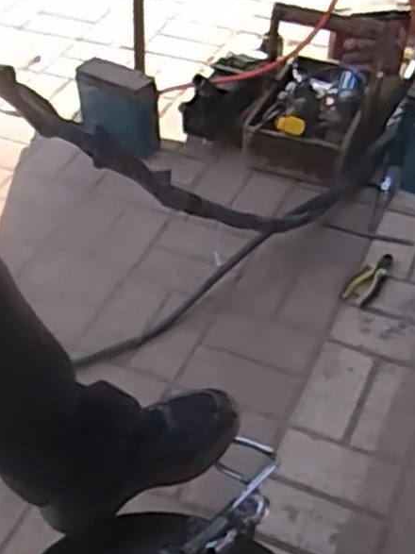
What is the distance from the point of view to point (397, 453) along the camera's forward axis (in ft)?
3.401

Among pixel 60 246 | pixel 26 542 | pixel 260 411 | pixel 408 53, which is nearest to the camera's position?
pixel 26 542

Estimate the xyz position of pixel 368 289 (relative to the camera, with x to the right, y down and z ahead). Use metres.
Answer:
(0.294, 0.026, 1.272)

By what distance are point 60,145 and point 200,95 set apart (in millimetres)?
357

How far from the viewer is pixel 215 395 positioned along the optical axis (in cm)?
79.3

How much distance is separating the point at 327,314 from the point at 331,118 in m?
0.517

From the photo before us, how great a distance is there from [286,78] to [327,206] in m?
0.348

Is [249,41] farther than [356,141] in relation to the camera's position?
Yes

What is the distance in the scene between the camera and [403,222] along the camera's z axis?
1.416 metres

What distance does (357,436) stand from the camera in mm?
1060

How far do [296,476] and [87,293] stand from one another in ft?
1.897

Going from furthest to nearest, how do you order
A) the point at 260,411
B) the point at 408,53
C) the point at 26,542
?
the point at 408,53
the point at 260,411
the point at 26,542

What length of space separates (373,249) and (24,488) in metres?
0.910

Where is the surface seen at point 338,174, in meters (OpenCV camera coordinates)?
(0.271, -0.207, 1.475)

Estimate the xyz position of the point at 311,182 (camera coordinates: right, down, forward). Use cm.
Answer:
(21.9, -19.2, 149.4)

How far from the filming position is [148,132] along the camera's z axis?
63.05 inches

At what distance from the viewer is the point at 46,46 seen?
1961 millimetres

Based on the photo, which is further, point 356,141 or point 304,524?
point 356,141

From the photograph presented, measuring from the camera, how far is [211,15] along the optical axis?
2132 millimetres

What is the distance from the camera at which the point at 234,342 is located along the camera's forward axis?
121.2 centimetres

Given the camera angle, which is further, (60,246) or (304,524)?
(60,246)

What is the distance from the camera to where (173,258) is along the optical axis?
1.357m

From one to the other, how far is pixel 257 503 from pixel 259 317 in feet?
1.905
